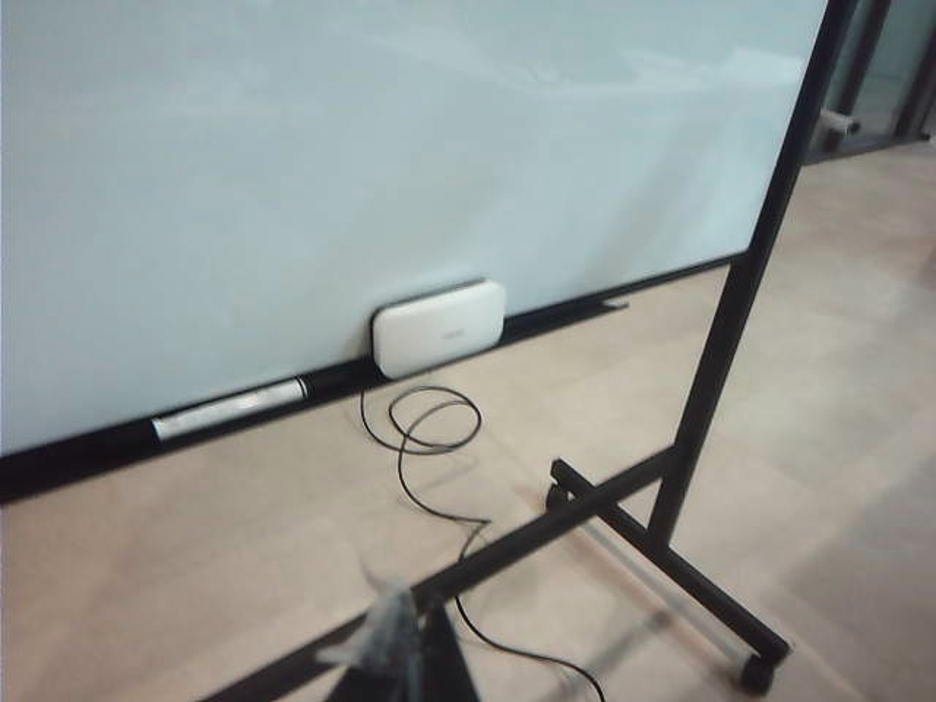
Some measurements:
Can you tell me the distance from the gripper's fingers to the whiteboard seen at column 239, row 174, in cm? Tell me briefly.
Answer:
Estimated at 39.3 cm.
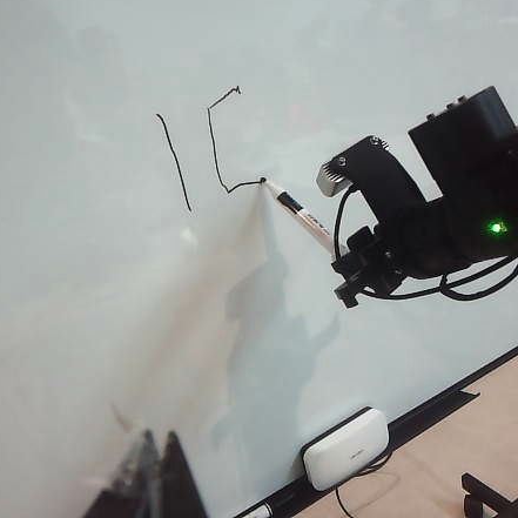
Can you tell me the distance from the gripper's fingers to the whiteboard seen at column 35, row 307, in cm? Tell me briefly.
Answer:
Estimated at 43.4 cm.
